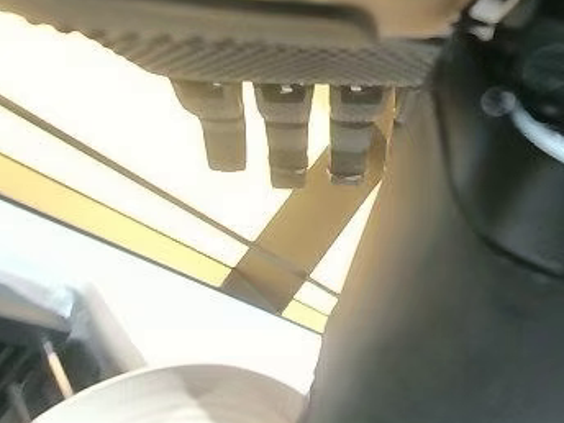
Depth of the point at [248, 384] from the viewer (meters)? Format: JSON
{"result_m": 0.263}
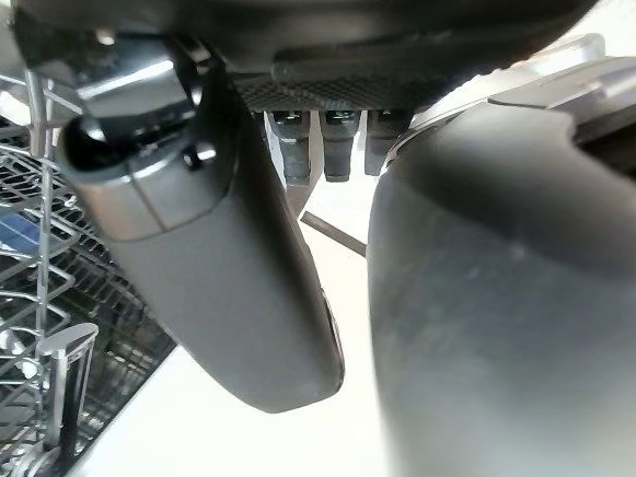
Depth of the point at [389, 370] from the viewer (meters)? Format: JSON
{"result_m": 0.071}
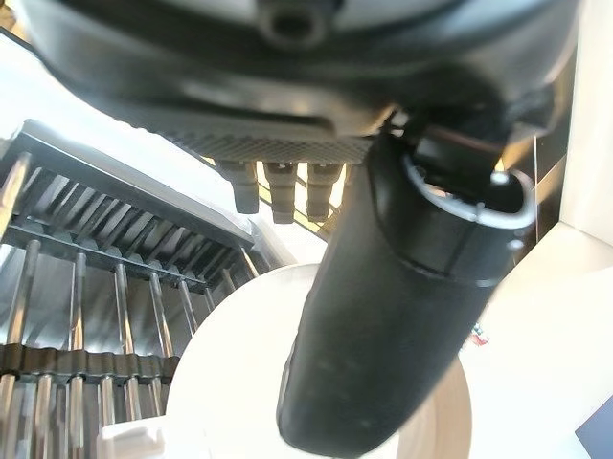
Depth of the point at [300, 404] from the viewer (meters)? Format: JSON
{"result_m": 0.084}
